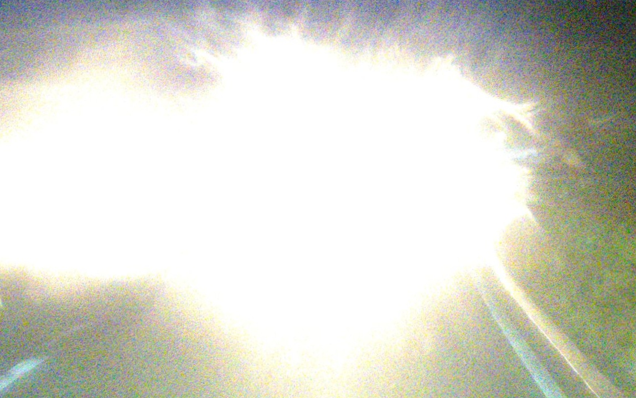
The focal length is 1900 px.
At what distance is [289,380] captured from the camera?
12361mm

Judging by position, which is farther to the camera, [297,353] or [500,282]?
[500,282]

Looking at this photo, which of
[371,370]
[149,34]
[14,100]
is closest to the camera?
[371,370]

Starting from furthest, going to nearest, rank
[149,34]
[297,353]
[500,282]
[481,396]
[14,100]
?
[149,34], [14,100], [500,282], [297,353], [481,396]

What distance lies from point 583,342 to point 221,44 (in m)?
40.3

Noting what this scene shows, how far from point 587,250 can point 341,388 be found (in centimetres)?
1067

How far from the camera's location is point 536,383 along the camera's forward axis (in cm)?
1199

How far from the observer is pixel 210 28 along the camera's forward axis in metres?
52.8

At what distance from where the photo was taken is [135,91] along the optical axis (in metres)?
52.9

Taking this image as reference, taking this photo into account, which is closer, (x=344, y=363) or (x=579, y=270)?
(x=344, y=363)

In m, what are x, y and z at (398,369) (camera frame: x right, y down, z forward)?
(0.54, 1.14, 12.80)

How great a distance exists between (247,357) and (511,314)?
4401 mm

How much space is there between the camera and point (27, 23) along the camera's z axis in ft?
83.2

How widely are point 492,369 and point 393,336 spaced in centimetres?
230

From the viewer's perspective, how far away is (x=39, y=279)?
25356 mm

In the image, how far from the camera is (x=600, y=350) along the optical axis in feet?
44.1

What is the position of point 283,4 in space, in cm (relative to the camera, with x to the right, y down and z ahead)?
(-96, -536, 5271)

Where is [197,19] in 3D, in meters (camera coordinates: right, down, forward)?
(-3.37, -4.97, 52.98)

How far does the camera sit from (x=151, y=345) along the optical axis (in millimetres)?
14069

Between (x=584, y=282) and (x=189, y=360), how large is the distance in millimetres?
5616

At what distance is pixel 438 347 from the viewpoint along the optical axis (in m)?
14.4

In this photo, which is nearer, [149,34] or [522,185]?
[522,185]

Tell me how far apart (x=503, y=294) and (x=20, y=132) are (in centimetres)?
863
